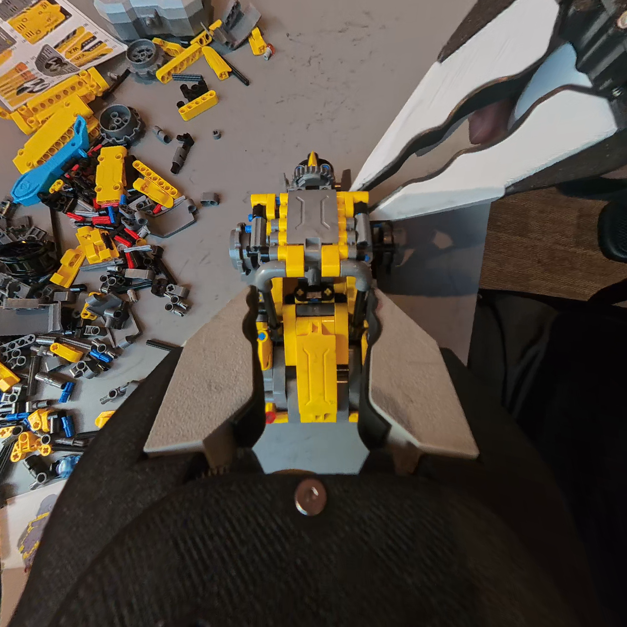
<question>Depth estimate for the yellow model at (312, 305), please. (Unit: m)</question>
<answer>Somewhere near 0.156 metres.</answer>
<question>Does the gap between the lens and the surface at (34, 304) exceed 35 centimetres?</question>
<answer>No</answer>
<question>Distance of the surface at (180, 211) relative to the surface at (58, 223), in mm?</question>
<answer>It's about 116 millimetres.</answer>
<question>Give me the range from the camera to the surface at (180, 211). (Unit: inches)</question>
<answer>That's 9.3 inches.</answer>
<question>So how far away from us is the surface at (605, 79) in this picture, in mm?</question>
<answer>Around 105 millimetres.</answer>
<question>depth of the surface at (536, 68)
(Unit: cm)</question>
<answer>The depth is 10.8 centimetres.</answer>
